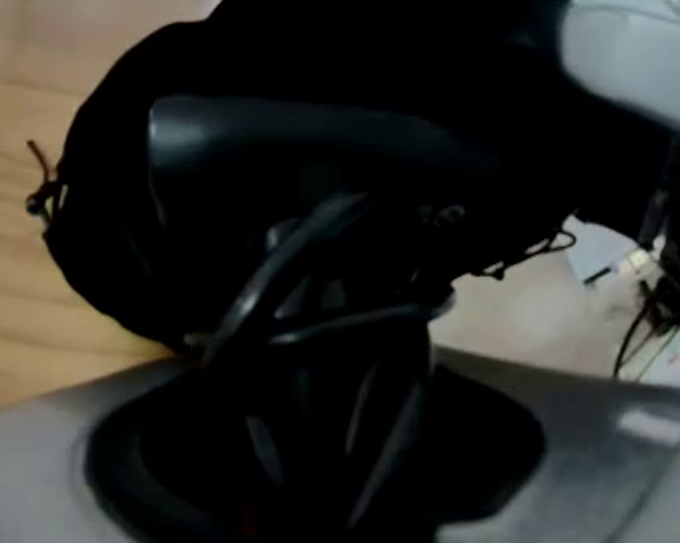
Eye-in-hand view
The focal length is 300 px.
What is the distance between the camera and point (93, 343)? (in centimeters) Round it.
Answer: 9 centimeters.
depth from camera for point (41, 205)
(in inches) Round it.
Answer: 4 inches.
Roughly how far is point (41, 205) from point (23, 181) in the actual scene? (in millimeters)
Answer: 15 millimeters.
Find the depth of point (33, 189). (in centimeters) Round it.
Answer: 9 centimeters.
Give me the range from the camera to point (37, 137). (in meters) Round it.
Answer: 0.10 meters.
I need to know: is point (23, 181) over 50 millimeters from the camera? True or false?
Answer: True.
